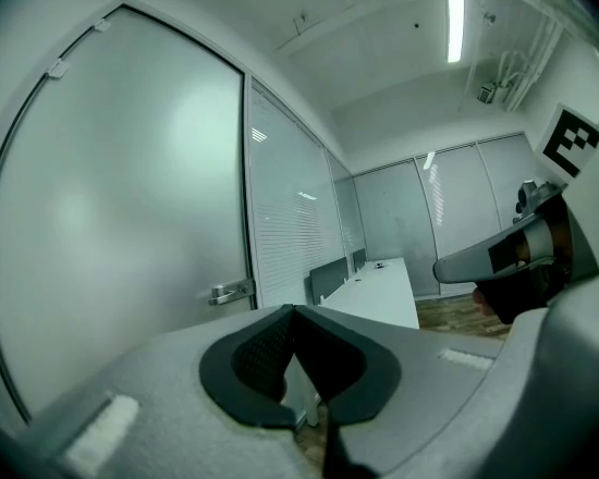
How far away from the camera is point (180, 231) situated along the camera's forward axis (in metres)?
0.443

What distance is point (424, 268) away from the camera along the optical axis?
7.031ft

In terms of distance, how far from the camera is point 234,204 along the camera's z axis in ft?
2.104

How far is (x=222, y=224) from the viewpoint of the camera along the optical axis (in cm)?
58.4

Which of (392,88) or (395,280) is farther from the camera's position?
(392,88)

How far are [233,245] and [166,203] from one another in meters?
0.290

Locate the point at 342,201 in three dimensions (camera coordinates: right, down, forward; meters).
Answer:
(0.504, -0.433, 1.856)

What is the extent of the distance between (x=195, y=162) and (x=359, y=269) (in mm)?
1951

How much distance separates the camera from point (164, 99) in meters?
0.371

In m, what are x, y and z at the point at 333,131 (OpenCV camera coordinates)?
(0.547, -1.656, 2.207)

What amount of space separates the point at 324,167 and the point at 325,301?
4.190 ft

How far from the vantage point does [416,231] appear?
2.178 meters

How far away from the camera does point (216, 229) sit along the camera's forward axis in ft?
1.827

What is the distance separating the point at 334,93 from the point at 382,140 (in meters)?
1.112

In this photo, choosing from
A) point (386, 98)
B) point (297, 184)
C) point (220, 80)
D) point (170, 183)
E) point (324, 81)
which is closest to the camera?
point (170, 183)

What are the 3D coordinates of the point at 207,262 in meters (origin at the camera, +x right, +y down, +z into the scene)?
(-0.312, 0.084, 0.512)

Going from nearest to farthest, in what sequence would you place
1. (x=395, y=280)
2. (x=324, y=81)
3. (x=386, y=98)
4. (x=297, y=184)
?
1. (x=297, y=184)
2. (x=395, y=280)
3. (x=324, y=81)
4. (x=386, y=98)

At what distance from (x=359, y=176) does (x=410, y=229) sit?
3.772 feet

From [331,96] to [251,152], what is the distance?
98.80 inches

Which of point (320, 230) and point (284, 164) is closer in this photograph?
point (284, 164)

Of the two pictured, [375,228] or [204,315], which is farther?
[375,228]

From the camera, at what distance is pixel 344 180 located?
2.145 meters

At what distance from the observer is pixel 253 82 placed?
79.8 cm
